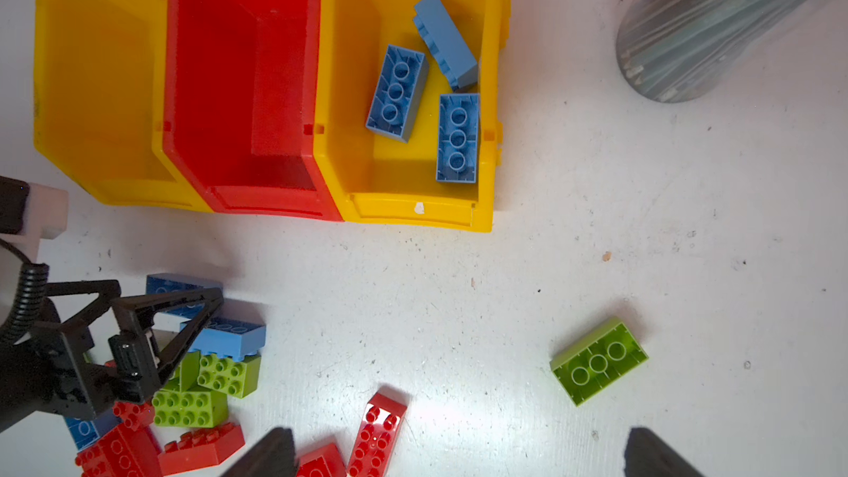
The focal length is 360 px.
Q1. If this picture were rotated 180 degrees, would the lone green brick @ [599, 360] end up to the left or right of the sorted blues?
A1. left

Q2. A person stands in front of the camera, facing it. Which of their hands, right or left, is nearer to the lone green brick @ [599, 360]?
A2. left

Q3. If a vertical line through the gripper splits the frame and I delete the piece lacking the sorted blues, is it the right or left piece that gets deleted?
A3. right

